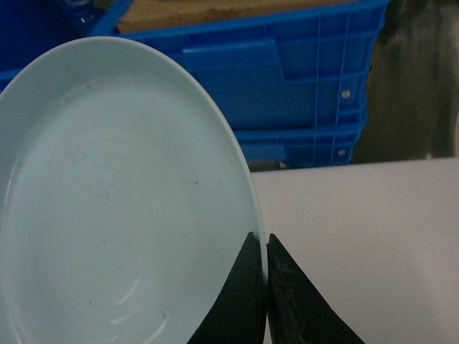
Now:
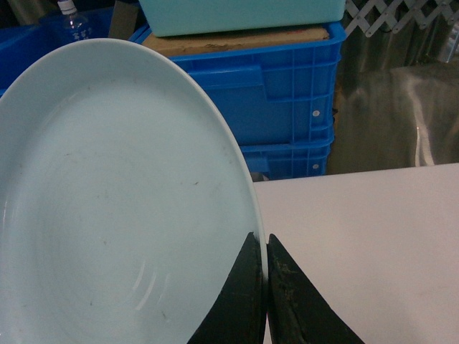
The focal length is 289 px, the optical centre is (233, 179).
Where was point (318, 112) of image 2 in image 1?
[348, 93]
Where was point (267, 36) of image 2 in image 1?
out of view
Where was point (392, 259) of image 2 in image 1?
[428, 279]
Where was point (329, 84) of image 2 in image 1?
[365, 58]
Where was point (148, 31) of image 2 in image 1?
out of view
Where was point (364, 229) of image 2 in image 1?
[396, 238]
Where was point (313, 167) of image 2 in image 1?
[339, 153]
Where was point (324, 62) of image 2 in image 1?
[361, 31]
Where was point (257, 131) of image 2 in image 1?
[272, 115]
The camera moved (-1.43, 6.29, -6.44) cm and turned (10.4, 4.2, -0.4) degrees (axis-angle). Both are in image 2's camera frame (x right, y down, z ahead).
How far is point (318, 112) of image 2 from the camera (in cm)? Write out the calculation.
Same point in image 1: (348, 93)
Lens distortion: small
Corrected for the turn = (348, 93) rotated by (-10.4, -4.2, 0.4) degrees = (321, 150)
Shift in y = 150 - 112 = 38 px
Pixels from centre = 150 - 179 = -29 px
Depth = (focal length · move down - pixels from centre · move ahead) / shift = (289 · 6.29 - (-29) · (-6.44)) / 38 = (1817.81 - 186.76) / 38 = 1631.05 / 38 = 42.9 cm
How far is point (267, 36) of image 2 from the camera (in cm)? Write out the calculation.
Same point in image 1: out of view, so can't triangulate
Estimated depth ≈ 42.7 cm
